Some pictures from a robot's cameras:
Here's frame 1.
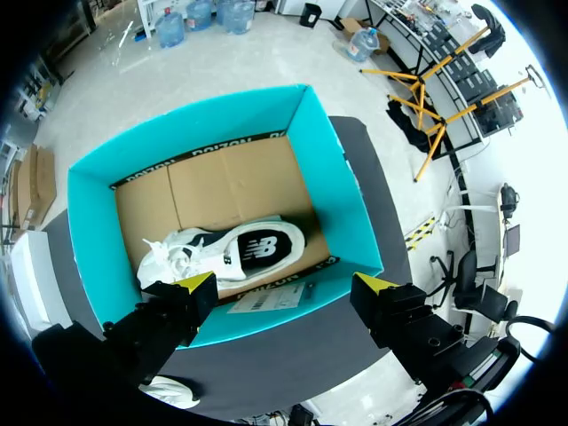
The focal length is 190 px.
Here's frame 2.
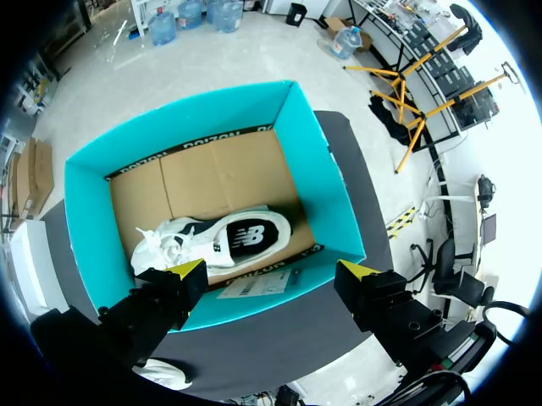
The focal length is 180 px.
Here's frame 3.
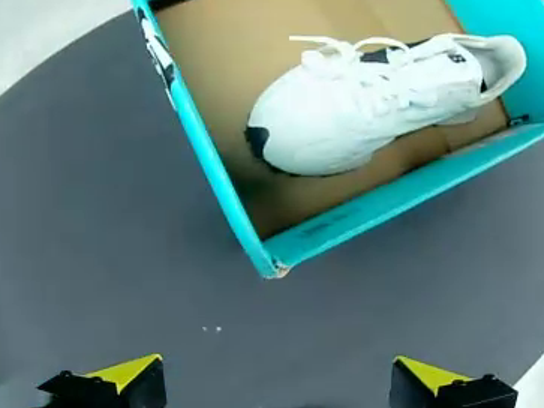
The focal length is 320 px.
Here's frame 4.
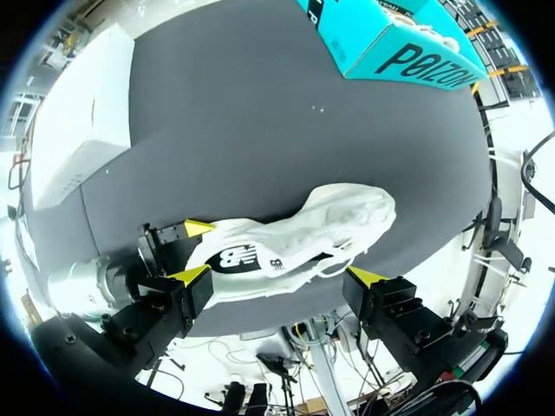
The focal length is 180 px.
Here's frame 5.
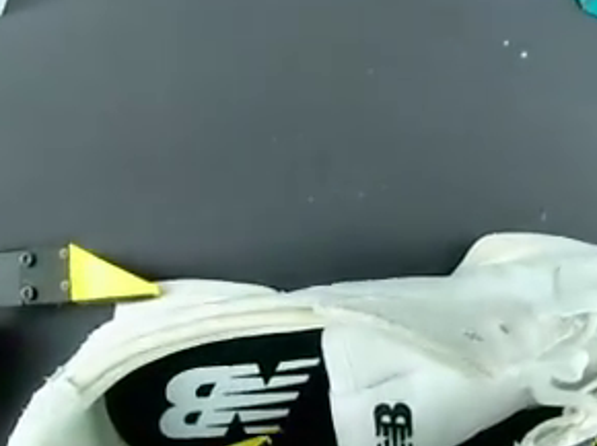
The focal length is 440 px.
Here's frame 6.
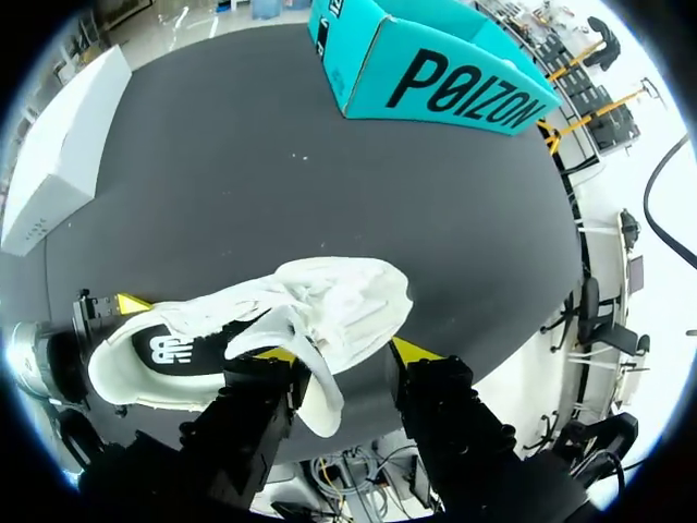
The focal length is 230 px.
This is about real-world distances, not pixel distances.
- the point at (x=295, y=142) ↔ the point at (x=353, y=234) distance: 12.9 cm
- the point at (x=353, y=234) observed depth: 24.6 cm
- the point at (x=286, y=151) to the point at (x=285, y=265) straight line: 13.0 cm
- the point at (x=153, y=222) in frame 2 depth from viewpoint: 29.5 cm
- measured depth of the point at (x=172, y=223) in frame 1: 30.4 cm
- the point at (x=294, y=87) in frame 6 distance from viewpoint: 24.9 cm
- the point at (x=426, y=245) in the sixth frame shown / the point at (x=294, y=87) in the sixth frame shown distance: 27.7 cm
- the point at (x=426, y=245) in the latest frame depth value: 26.7 cm
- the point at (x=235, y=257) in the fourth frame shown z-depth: 22.4 cm
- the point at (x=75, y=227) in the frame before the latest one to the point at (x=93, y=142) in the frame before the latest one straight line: 4.0 cm
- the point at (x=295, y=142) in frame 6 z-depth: 24.1 cm
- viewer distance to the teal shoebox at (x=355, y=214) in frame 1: 24.5 cm
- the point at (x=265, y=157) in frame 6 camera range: 23.1 cm
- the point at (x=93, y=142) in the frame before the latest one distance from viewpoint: 19.6 cm
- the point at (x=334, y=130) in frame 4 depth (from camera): 25.5 cm
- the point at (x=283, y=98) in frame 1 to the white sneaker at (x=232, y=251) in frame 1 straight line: 23.0 cm
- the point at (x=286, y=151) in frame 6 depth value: 23.8 cm
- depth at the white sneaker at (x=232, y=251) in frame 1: 22.4 cm
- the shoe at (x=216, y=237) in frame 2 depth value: 22.9 cm
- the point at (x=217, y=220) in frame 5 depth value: 19.6 cm
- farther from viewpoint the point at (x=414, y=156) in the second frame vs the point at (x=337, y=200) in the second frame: The point at (x=414, y=156) in the second frame
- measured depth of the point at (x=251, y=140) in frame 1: 35.1 cm
